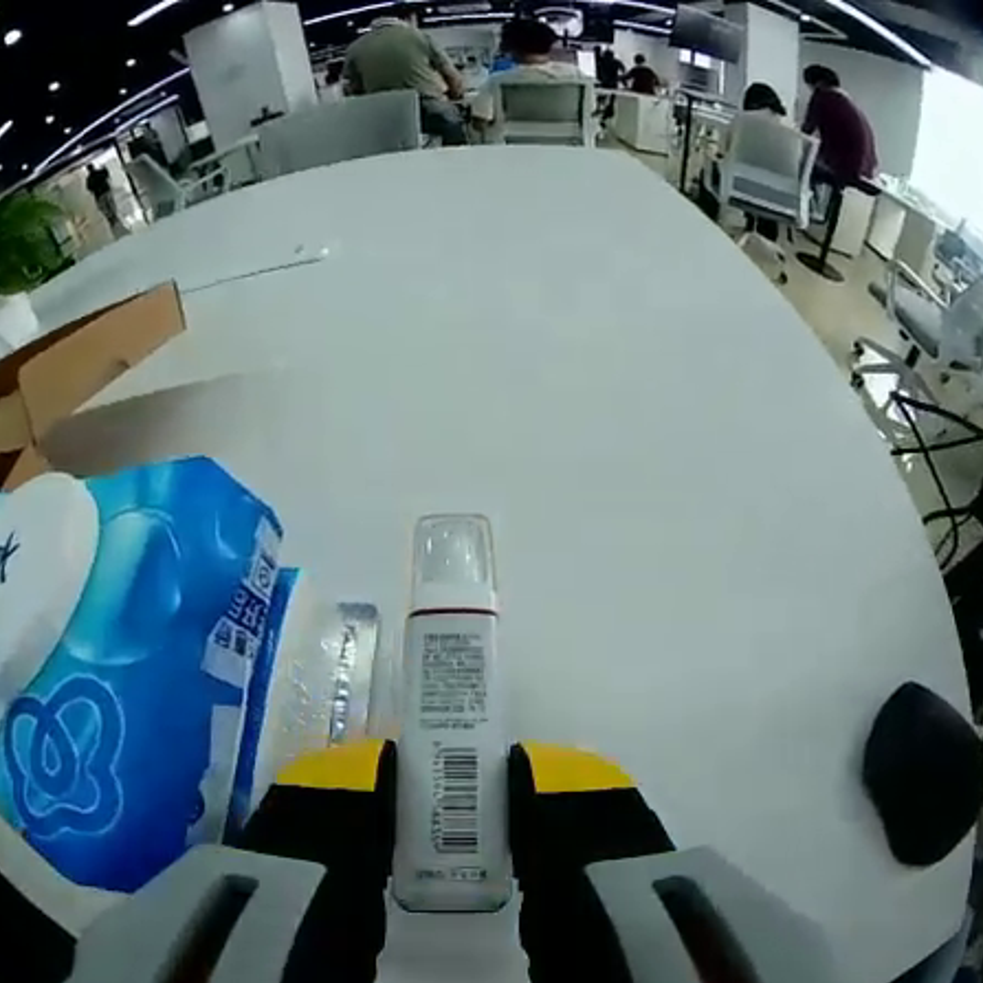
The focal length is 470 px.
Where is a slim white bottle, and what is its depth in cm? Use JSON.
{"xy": [451, 704], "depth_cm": 10.4}
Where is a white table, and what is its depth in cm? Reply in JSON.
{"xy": [643, 374], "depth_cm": 25.2}
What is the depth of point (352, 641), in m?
0.183
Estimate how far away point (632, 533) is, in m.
0.197
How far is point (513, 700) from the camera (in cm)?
16.7
